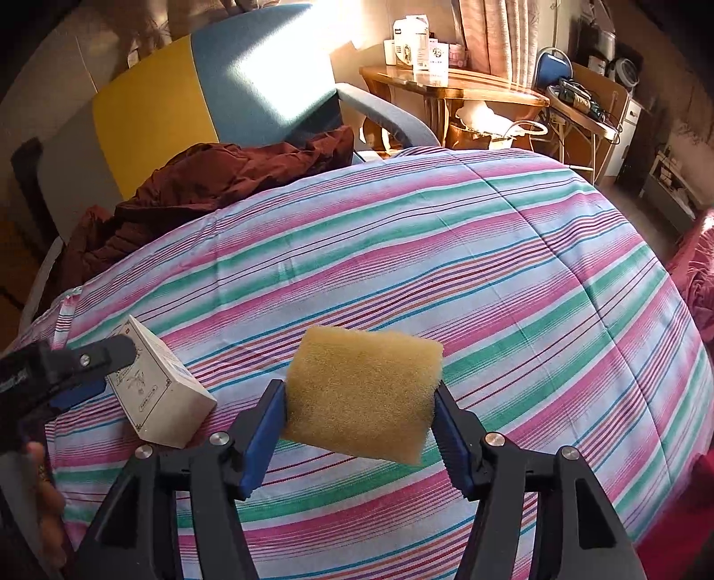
the yellow sponge located at <364, 387> depth estimate - 10.8 cm
the wooden table located at <446, 85> distance from lens - 50.3 cm
the bedspread located at <490, 276> distance from lens - 21.4 cm
closer one (the box located at <156, 401>, the spot at <225, 359>) - the box located at <156, 401>
the box located at <156, 401> ↔ the spot at <229, 117> distance - 77.8 cm
